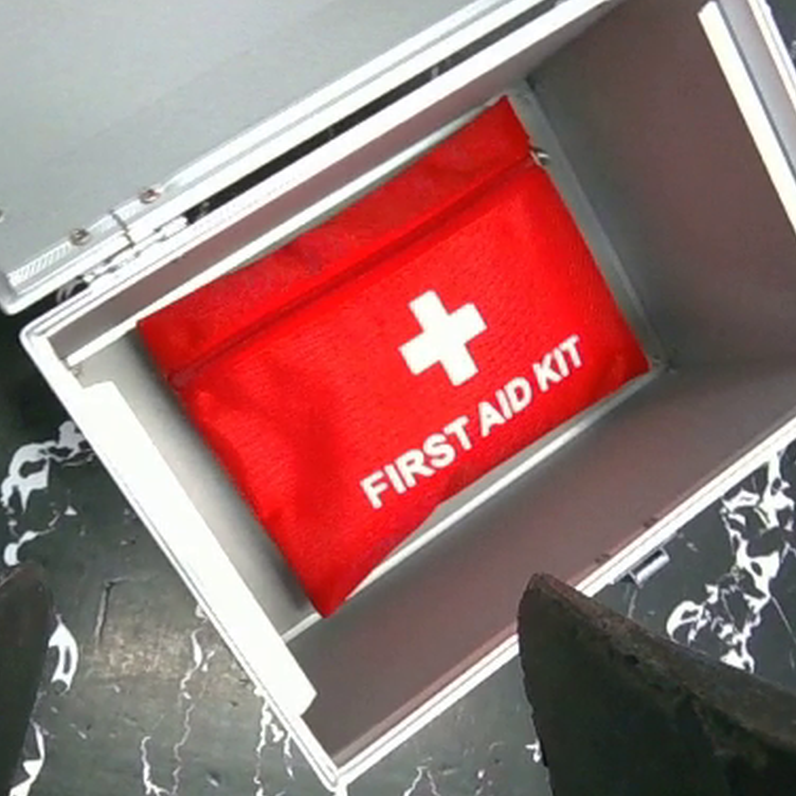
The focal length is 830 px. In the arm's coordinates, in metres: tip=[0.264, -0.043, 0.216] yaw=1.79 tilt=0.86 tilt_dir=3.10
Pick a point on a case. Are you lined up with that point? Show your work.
Case: pixel (115, 134)
Where the gripper would land, going straight down: (196, 536)
Gap right in the image ≈ -0.022 m
Gap up in the image ≈ 0.110 m
Image right, in the arm's axes = (cos(yaw), sin(yaw)) = (cos(1.79), sin(1.79)) = (-0.217, 0.976)
Image up, in the arm's axes = (-sin(yaw), cos(yaw)) = (-0.976, -0.217)
Move = gap right · image right + gap up · image up = -0.022 · (-0.217, 0.976) + 0.110 · (-0.976, -0.217) = (-0.103, -0.045) m
Goal = tip + move = (0.264, -0.043) + (-0.103, -0.045) = (0.161, -0.088) m
Distance to move = √((-0.103)² + (-0.045)²) = 0.112 m
Lined up (within 0.02 m)? 0.112 ≥ 0.02, so no
